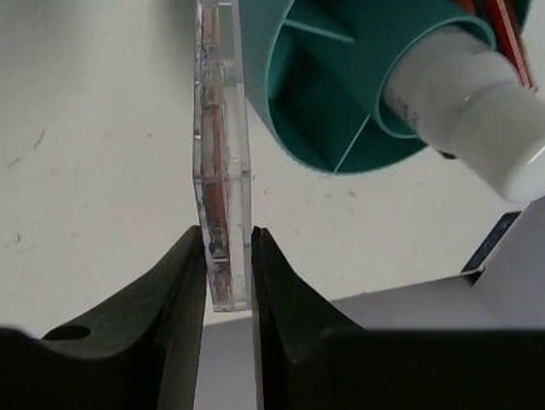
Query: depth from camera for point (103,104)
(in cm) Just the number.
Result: 30.1
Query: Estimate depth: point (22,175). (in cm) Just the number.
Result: 31.2
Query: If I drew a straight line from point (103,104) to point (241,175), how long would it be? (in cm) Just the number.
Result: 22.3
